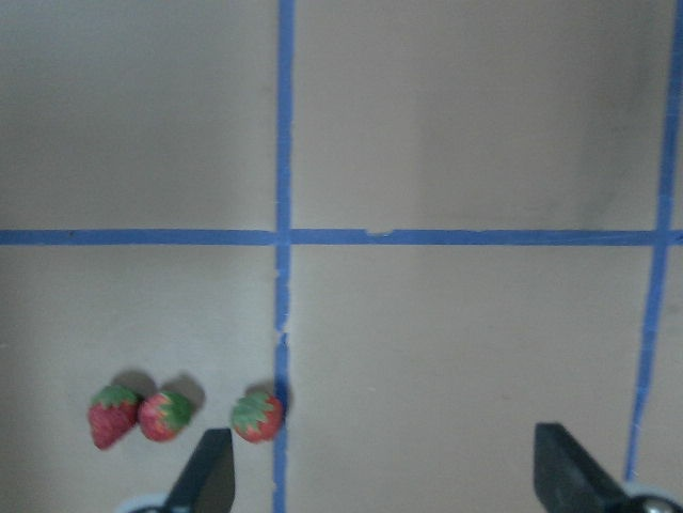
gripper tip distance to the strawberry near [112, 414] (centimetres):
21.7
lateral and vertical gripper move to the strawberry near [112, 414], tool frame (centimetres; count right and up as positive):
-15.7, -5.4
